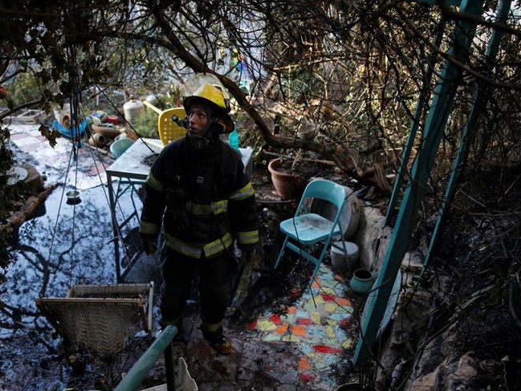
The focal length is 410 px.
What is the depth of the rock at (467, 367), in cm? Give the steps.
Endpoints: (466, 353), (466, 380)
True size ≈ 14.4 cm
Size in the image = 380 - 353 = 27 px
Distance = focal length * true size / size in the image = 410 * 14.4 / 27 = 218.7 cm
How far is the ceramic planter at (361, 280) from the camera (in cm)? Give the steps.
Endpoints: (366, 269), (356, 293)
True size ≈ 27.6 cm
Size in the image = sqrt((366 - 356)^2 + (293 - 269)^2) = 26 px
Distance = focal length * true size / size in the image = 410 * 27.6 / 26 = 435.2 cm
